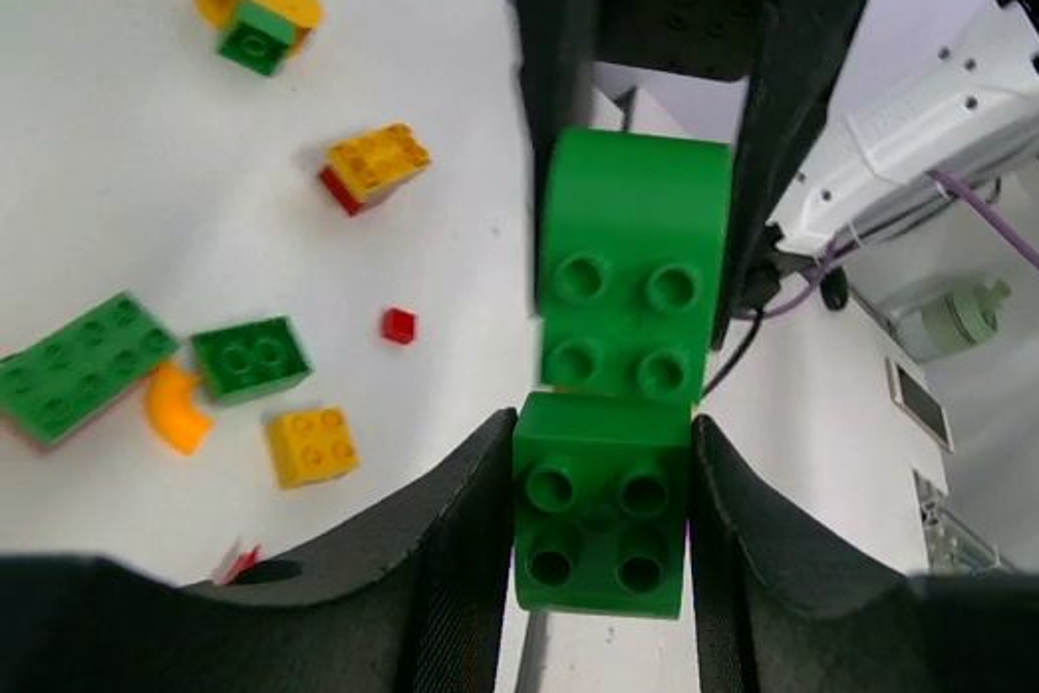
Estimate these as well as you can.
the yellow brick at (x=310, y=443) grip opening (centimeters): 3.6
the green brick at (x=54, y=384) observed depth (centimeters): 28.4
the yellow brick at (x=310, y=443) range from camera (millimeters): 360
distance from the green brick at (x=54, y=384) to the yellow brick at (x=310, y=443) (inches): 4.1
